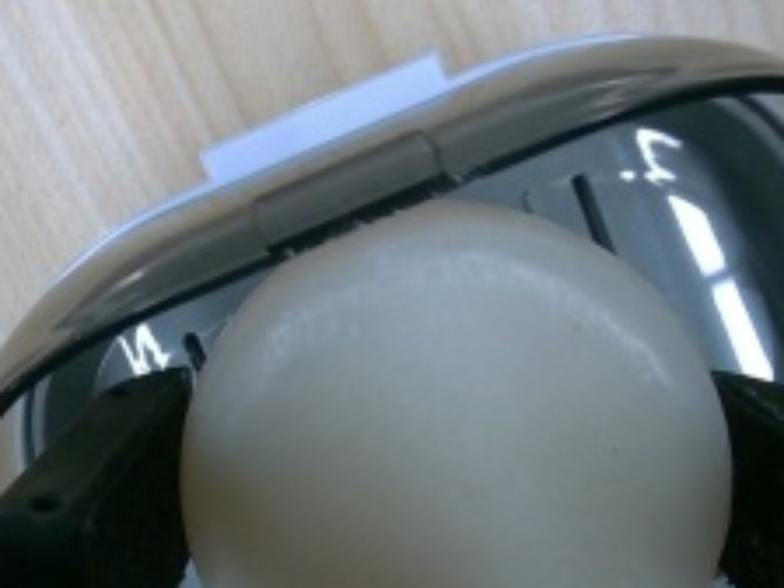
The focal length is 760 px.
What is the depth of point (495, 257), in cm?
7.3
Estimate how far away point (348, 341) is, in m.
0.073
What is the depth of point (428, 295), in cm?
7.2
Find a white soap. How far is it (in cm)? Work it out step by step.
Location: (456, 477)
Edges: (205, 578), (709, 376)
Apparent size = sqrt((709 - 205)**2 + (578 - 376)**2) = 543 px
True size ~ 5.7 cm
Depth = focal length * true size / apparent size = 760 * 5.7 / 543 = 8.0 cm
